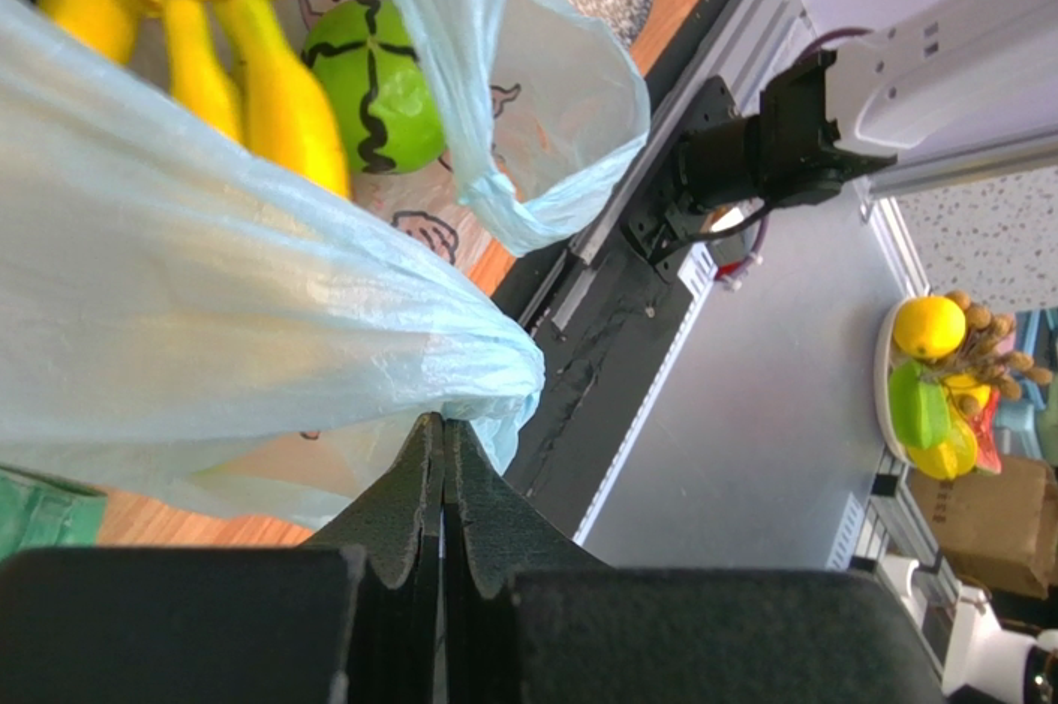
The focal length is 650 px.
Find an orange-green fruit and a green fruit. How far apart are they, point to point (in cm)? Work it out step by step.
Orange-green fruit: pixel (931, 318), depth ≈ 71.4 cm
Green fruit: pixel (917, 403), depth ≈ 71.0 cm
Offset in the image plane ≈ 9.7 cm
Depth offset = 71.4 - 71.0 = 0.4 cm
Distance = sqrt(offset in the image plane^2 + depth offset^2) = sqrt(9.7^2 + 0.4^2) = 9.7 cm
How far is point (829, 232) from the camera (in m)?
0.691
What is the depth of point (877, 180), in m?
0.753
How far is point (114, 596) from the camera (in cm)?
3.2
